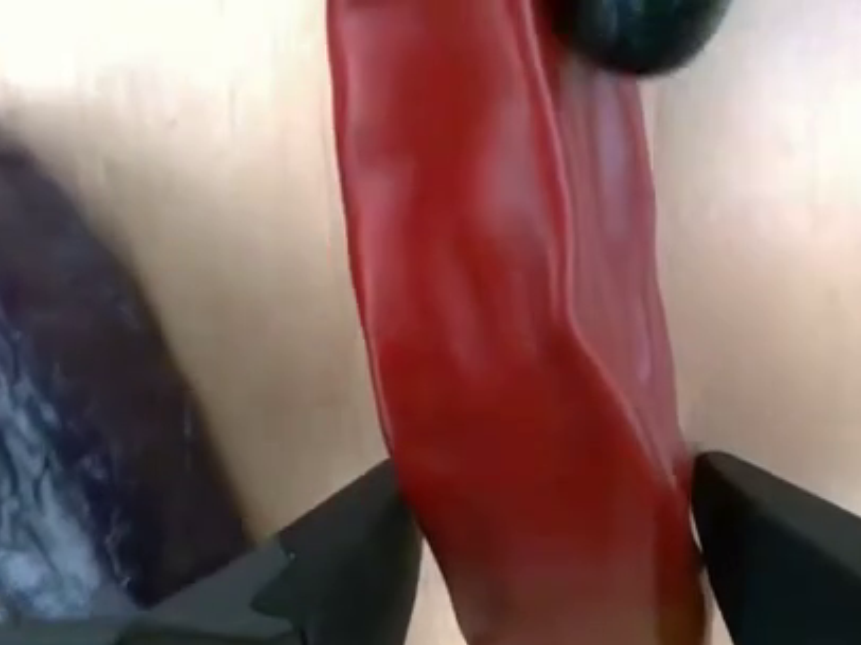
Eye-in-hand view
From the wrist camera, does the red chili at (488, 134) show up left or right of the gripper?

Left.

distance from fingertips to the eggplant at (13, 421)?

Approximately 3.1 in.

